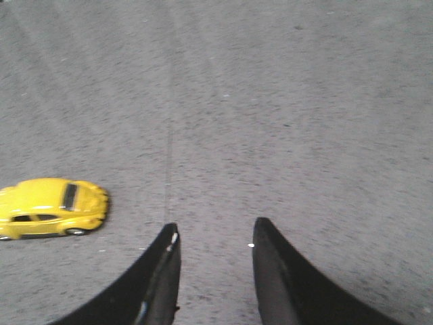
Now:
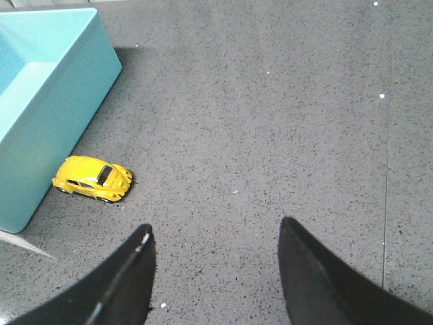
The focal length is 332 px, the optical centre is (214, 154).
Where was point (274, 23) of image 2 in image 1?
[73, 14]
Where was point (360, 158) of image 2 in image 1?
[148, 116]
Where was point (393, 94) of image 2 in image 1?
[177, 60]
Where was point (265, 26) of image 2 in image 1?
[64, 17]
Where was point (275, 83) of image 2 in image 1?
[71, 66]
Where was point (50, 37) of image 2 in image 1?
out of view
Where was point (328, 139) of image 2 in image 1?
[120, 106]
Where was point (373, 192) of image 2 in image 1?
[159, 143]
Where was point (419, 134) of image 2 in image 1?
[197, 88]
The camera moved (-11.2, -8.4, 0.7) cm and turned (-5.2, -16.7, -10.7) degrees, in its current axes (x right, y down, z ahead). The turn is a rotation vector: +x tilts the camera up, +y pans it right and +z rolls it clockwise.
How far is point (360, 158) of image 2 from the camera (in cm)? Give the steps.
Same point in image 1: (148, 116)
Lens distortion: small
With the camera's turn undone = (148, 116) rotated by (5.2, 16.7, 10.7) degrees = (256, 83)
Shift in x = 256 - 360 = -104 px
Pixels from centre = 256 - 214 = 42 px
Depth = (focal length · move right - pixels from centre · move ahead) / shift = (332 · (-11.2) - 42 · 0.7) / (-104) = (-3718.4 - 29.4) / (-104) = -3747.8 / (-104) = 36.0 cm
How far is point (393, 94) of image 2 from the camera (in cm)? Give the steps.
Same point in image 1: (177, 60)
Lens distortion: small
With the camera's turn undone = (177, 60) rotated by (5.2, 16.7, 10.7) degrees = (297, 28)
Shift in x = 297 - 393 = -96 px
Pixels from centre = 297 - 214 = 83 px
Depth = (focal length · move right - pixels from centre · move ahead) / shift = (332 · (-11.2) - 83 · 0.7) / (-96) = (-3718.4 - 58.1) / (-96) = -3776.5 / (-96) = 39.3 cm
